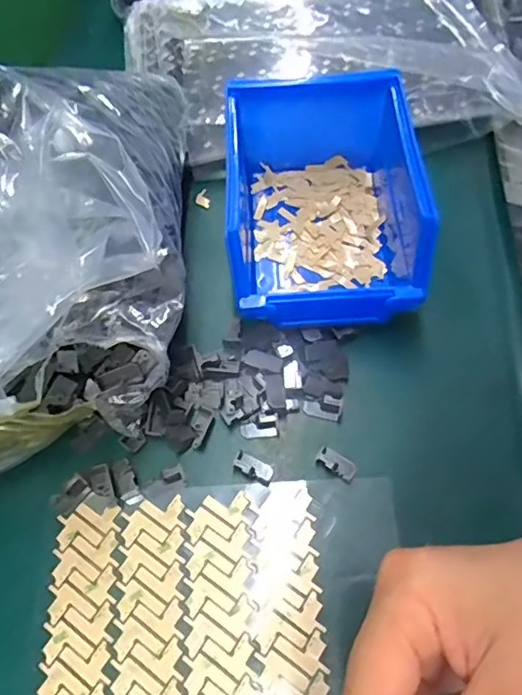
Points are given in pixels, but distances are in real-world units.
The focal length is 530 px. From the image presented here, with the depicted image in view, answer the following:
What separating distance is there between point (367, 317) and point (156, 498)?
0.154 meters

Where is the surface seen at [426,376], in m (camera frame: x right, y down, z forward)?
(0.096, 0.017, 0.304)

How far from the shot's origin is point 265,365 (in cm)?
29.9

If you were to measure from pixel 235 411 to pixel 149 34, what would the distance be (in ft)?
1.090

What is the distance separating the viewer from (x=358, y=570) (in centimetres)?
25.8

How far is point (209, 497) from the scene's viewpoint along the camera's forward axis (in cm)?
27.9

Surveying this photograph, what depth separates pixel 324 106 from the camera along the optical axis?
336 millimetres

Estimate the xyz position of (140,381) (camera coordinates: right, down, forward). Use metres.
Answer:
(-0.060, 0.017, 0.261)

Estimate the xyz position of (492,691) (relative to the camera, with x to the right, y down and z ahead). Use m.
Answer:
(0.066, 0.098, 0.149)

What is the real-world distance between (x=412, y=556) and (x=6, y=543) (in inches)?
8.44

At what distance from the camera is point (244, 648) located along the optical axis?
0.246 meters

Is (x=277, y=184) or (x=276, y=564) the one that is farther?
(x=277, y=184)

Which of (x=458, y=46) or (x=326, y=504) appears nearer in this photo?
(x=326, y=504)

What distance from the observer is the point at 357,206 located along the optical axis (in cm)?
35.3

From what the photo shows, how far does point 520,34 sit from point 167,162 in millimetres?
325

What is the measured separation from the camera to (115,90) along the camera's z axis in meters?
0.303

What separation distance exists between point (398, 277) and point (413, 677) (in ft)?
0.738

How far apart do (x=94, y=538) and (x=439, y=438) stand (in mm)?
191

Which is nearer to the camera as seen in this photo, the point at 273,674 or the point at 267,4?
the point at 273,674

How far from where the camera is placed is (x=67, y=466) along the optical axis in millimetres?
289

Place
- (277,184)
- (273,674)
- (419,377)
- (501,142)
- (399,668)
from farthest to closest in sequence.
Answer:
(501,142)
(277,184)
(419,377)
(273,674)
(399,668)

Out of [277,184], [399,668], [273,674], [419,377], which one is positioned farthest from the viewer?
[277,184]

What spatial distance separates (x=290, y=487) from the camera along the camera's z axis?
0.278 metres
